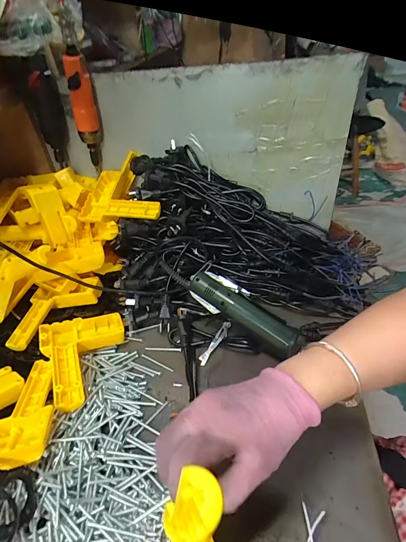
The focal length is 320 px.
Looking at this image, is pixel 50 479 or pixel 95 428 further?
pixel 95 428

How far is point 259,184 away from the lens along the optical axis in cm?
64.6

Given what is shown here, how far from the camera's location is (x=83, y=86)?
0.547 meters

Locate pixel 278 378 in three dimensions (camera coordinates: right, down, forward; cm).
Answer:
(6.6, 9.5, 28.0)

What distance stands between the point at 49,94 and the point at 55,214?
208 mm

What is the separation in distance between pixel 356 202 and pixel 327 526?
7.887 feet

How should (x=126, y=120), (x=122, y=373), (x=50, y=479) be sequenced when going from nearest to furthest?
(x=50, y=479)
(x=122, y=373)
(x=126, y=120)

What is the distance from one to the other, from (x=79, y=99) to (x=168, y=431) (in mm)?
559

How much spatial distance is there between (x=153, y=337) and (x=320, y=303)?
27.7cm

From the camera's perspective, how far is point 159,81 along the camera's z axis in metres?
0.565

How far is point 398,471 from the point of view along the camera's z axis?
1.307 ft

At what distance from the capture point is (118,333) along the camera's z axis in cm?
48.3

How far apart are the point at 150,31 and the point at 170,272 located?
1184mm

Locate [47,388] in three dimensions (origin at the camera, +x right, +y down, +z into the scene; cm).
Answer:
(-19.8, 15.0, 40.5)

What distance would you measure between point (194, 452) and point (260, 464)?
0.051 meters

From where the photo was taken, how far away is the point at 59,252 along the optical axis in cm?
55.3

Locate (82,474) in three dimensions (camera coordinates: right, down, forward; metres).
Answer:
(-0.131, 0.220, 0.346)

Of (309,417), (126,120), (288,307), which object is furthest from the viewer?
(126,120)

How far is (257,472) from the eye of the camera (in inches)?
9.47

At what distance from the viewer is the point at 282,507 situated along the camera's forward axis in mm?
329

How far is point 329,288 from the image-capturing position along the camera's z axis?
0.530 meters

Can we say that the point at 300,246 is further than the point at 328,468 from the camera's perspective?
Yes

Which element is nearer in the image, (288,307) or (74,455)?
(74,455)
